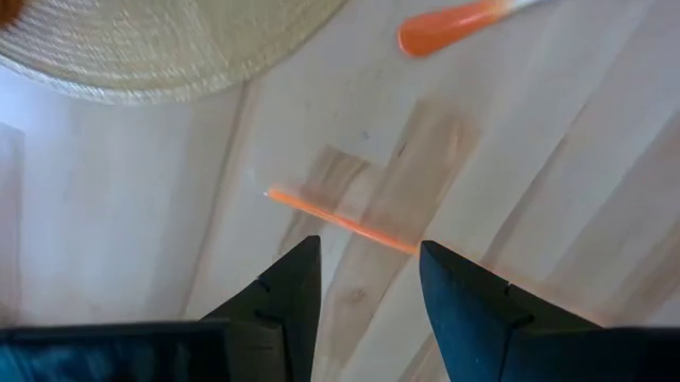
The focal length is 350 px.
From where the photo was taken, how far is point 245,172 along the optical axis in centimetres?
22.7

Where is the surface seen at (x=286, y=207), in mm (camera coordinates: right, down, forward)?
(-38, 9, 233)

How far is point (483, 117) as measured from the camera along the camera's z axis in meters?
0.20

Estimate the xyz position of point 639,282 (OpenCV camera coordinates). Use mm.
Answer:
(197, 59, 226)

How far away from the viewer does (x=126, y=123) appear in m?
0.22

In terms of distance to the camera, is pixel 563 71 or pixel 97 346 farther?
pixel 563 71

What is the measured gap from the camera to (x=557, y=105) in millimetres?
193

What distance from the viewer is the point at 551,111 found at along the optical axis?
194 mm

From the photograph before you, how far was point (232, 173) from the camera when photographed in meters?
0.23

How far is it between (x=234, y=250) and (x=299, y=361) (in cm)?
18.7

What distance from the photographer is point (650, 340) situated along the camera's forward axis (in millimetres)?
36

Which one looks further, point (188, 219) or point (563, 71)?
point (188, 219)

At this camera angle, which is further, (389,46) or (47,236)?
(47,236)

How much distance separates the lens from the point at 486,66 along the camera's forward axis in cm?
18.9

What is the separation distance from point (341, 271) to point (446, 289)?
6.59 inches

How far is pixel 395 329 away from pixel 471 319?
0.665 feet

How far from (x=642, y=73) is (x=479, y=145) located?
0.09 m
